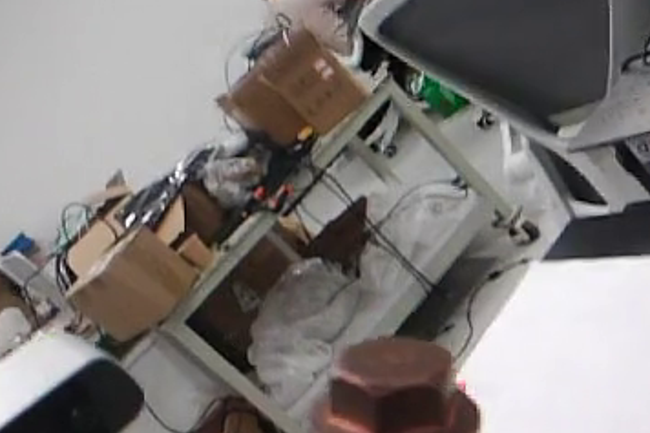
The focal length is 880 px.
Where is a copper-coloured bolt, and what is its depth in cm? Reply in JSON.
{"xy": [397, 406], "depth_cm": 9.8}
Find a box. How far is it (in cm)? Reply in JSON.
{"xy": [136, 284], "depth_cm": 194.7}
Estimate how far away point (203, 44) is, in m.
3.51
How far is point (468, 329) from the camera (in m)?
2.09
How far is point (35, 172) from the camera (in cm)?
328.9
